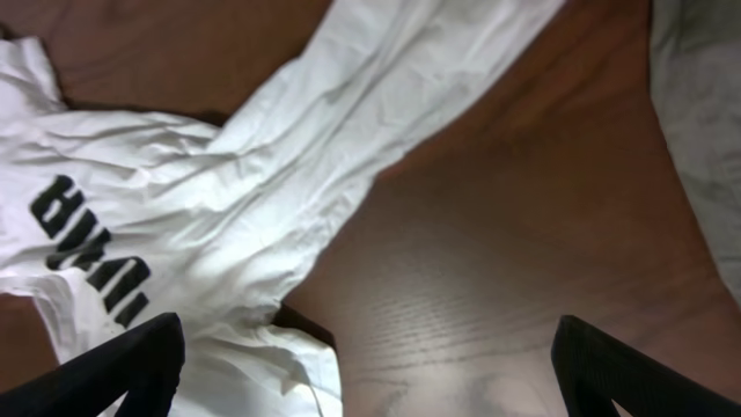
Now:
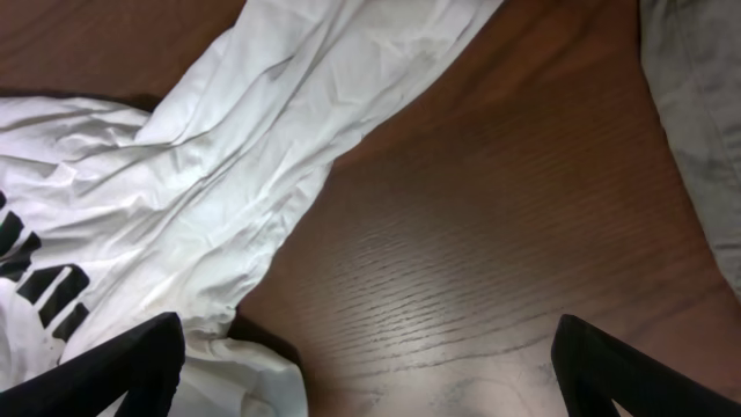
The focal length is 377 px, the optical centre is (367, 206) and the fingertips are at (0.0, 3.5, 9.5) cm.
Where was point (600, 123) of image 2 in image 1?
[614, 148]
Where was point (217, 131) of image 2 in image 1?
[278, 145]
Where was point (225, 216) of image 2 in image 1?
[278, 218]
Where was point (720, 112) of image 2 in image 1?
[719, 141]
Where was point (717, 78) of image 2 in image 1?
[715, 111]
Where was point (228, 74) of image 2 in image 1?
[291, 97]
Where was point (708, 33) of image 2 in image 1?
[707, 73]
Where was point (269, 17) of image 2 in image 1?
[329, 50]
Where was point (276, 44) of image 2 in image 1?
[333, 73]
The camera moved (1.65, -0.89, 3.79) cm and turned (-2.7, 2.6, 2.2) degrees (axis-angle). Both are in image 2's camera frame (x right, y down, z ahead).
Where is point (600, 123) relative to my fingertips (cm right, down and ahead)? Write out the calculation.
Match in image 1: (614, 148)
Lens distortion: small
Corrected for the turn = (614, 148) rotated by (2.7, -2.6, -2.2) degrees = (590, 123)
Disparity in x = 590 - 600 = -10 px
Pixels from centre = 590 - 367 = 223 px
Depth = (focal length * move right - pixels from centre * move ahead) / disparity = (377 * 1.65 - 223 * 3.79) / (-10) = (622.05 - 845.17) / (-10) = -223.12 / (-10) = 22.3 cm
Right of the camera ~ 14.0 cm
Down from the camera ~ -5.0 cm
Offset = (right, down, depth) - fingertips = (14.0, -5.0, 22.3) - (0.0, 3.5, 9.5) = (14.0, -8.5, 12.8) cm
Would closing now pinch that exact spot? no
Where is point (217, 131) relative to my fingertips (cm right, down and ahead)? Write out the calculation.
Match in image 1: (278, 145)
Lens distortion: small
Corrected for the turn = (278, 145) rotated by (2.7, -2.6, -2.2) degrees = (256, 130)
Disparity in x = 256 - 217 = 39 px
Pixels from centre = 256 - 367 = -111 px
Depth = (focal length * move right - pixels from centre * move ahead) / disparity = (377 * 1.65 - (-111) * 3.79) / 39 = (622.05 - (-420.69)) / 39 = 1042.74 / 39 = 26.7 cm
Right of the camera = (x - centre x) * depth / focal length = (217 - 367) * 26.7 / 377 = -10.6 cm
Down from the camera = (y - centre y) * depth / focal length = (131 - 206) * 26.7 / 377 = -5.3 cm
Offset = (right, down, depth) - fingertips = (-10.6, -5.3, 26.7) - (0.0, 3.5, 9.5) = (-10.6, -8.8, 17.2) cm
Would closing now pinch that exact spot? no
